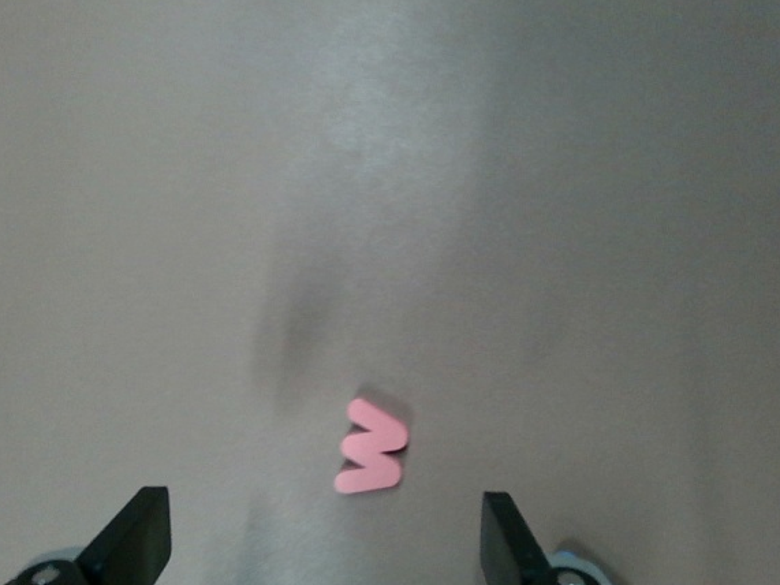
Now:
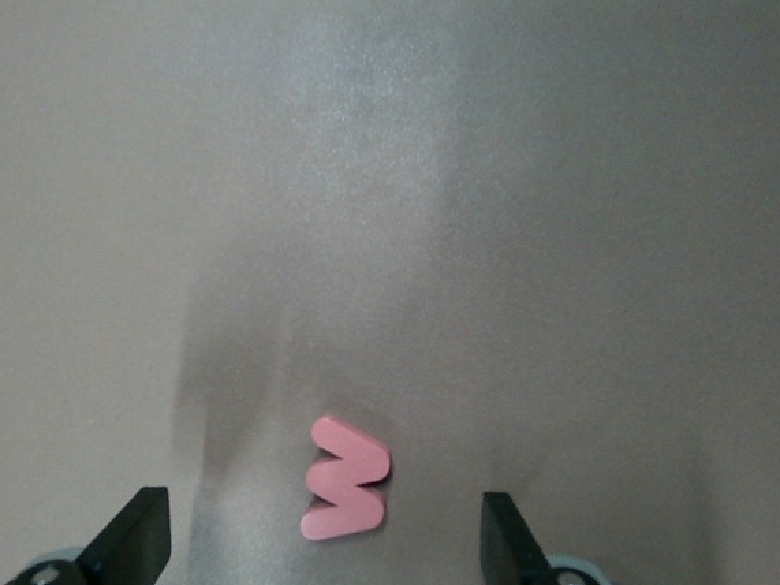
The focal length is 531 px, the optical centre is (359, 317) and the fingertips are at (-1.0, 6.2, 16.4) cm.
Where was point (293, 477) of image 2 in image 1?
[330, 444]
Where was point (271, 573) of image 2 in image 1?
[308, 519]
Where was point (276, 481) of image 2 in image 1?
[316, 447]
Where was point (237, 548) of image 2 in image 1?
[281, 499]
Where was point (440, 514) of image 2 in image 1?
[447, 479]
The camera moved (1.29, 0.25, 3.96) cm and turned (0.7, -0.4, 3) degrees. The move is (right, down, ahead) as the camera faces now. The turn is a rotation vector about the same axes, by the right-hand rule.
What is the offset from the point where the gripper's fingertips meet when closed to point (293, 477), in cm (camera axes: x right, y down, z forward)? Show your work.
In image 1: (330, 444)
Lens distortion: small
With the camera's turn undone = (330, 444) rotated by (-0.7, 0.4, -3) degrees = (341, 452)
Disparity in x = 341 − 293 = 48 px
Pixels from centre = 341 − 359 = -18 px
Depth = (focal length × move right − pixels from centre × move ahead) ÷ disparity = (531 × 1.29 − (-18) × 3.96) ÷ 48 = (684.99 − (-71.28)) ÷ 48 = 756.27 ÷ 48 = 15.8 cm
Right of the camera = (x − centre x) × depth ÷ focal length = (293 − 359) × 15.8 ÷ 531 = -2.0 cm
Down from the camera = (y − centre y) × depth ÷ focal length = (477 − 317) × 15.8 ÷ 531 = 4.8 cm
From the fingertips = (right, down, depth) − fingertips = (-2.0, 4.8, 15.8) − (-1.0, 6.2, 16.4) = (-1.0, -1.4, -0.6) cm
Would the fingertips close on that exact spot? maybe
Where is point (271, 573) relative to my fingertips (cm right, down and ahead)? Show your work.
In image 1: (308, 519)
Lens distortion: small
With the camera's turn undone = (308, 519) rotated by (-0.7, 0.4, -3) degrees = (322, 529)
Disparity in x = 322 − 271 = 51 px
Pixels from centre = 322 − 359 = -37 px
Depth = (focal length × move right − pixels from centre × move ahead) ÷ disparity = (531 × 1.29 − (-37) × 3.96) ÷ 51 = (684.99 − (-146.52)) ÷ 51 = 831.51 ÷ 51 = 16.3 cm
Right of the camera = (x − centre x) × depth ÷ focal length = (271 − 359) × 16.3 ÷ 531 = -2.7 cm
Down from the camera = (y − centre y) × depth ÷ focal length = (573 − 317) × 16.3 ÷ 531 = 7.9 cm
From the fingertips = (right, down, depth) − fingertips = (-2.7, 7.9, 16.3) − (-1.0, 6.2, 16.4) = (-1.7, 1.7, -0.1) cm
Would the fingertips close on that exact spot? maybe
